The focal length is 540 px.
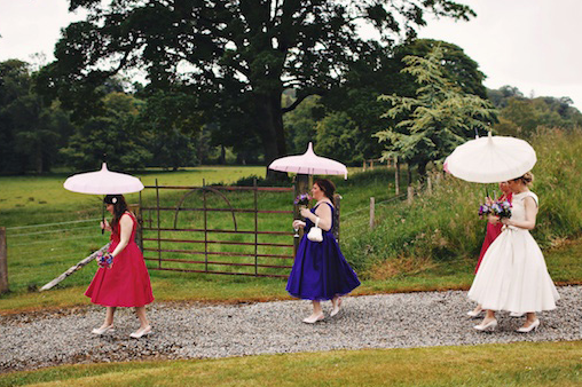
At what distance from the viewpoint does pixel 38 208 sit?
3128 cm

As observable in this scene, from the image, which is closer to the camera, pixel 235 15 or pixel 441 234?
pixel 441 234

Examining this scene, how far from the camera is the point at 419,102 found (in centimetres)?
2130

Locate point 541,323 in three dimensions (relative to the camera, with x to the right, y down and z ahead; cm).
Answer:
(359, 186, 757)

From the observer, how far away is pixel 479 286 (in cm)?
725

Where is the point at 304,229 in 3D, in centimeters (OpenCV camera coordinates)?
(21, 58, 856)

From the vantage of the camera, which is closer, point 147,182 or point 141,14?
point 141,14

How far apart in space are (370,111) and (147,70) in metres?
11.5

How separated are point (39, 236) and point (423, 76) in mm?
17109

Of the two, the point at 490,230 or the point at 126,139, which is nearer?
the point at 490,230

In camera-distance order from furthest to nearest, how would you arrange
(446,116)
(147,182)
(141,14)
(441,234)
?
(147,182) → (141,14) → (446,116) → (441,234)

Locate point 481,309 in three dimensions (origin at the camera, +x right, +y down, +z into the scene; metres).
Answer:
(2.82, 1.72, 7.83)

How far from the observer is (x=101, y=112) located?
28.6 metres

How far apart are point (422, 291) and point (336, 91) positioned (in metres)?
18.5

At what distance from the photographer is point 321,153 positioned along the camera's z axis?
184ft

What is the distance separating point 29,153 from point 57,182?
9.91 meters

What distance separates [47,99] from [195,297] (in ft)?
65.1

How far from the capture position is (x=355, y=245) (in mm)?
12773

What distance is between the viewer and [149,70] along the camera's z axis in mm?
26800

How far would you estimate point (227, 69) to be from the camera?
90.9 feet

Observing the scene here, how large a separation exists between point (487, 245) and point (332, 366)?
12.2 ft

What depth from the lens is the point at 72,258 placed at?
1648 cm

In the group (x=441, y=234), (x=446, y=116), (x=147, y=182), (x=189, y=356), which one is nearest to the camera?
(x=189, y=356)
